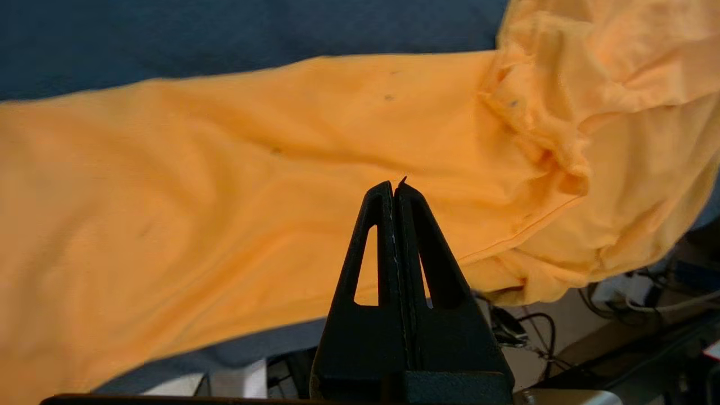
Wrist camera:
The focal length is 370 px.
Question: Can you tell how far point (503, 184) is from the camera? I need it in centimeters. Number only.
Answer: 24.5

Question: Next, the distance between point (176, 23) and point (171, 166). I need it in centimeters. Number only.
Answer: 7.1

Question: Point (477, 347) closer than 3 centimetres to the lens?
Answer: no

